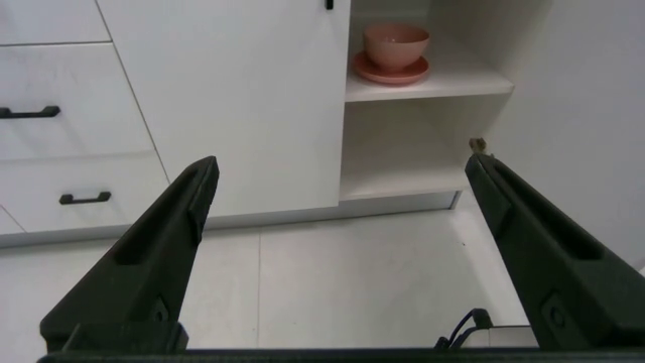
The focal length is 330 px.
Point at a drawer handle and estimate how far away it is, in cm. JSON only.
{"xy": [66, 200], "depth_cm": 72.0}
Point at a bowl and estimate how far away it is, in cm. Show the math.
Location: (399, 45)
Edge pixels: (364, 47), (425, 47)
Size in the image = 425 - 364 = 61 px
True size ~ 12.9 cm
Distance = focal length * true size / size in the image = 330 * 12.9 / 61 = 69.8 cm
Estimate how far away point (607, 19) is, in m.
0.515
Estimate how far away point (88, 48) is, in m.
0.536
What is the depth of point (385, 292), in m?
0.782
